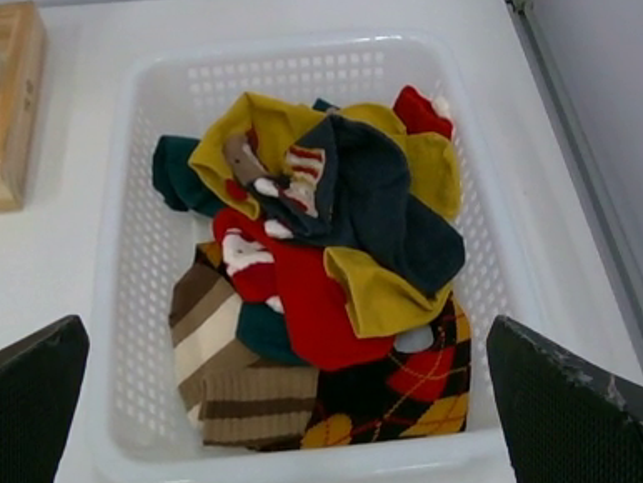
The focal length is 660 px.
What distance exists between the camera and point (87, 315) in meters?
0.51

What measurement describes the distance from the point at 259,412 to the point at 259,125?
0.22 m

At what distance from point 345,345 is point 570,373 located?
31.6cm

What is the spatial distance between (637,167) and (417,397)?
0.30 m

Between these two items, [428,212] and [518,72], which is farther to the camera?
[518,72]

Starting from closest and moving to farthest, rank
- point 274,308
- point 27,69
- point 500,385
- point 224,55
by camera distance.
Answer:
point 500,385, point 274,308, point 224,55, point 27,69

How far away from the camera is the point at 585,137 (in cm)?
63.5

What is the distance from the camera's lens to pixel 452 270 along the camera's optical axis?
0.46 metres

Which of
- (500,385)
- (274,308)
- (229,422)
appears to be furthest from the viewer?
(274,308)

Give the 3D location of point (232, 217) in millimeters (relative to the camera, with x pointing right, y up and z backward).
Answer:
(-65, 18, -474)

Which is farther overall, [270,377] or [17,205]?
[17,205]

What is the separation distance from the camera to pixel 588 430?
3.92 inches

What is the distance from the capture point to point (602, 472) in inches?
3.76

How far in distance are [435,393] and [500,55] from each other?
0.40 m

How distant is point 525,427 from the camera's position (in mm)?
126

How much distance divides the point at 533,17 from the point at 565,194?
0.879 feet

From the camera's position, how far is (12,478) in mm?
108

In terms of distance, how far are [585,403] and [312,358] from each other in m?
0.32

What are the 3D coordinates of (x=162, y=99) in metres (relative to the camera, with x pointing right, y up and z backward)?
(-0.132, 0.118, -0.535)

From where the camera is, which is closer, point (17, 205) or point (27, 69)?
point (17, 205)

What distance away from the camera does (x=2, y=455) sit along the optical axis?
0.10 metres

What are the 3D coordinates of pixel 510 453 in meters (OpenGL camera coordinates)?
(0.039, -0.043, -0.135)

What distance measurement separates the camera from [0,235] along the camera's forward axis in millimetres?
554
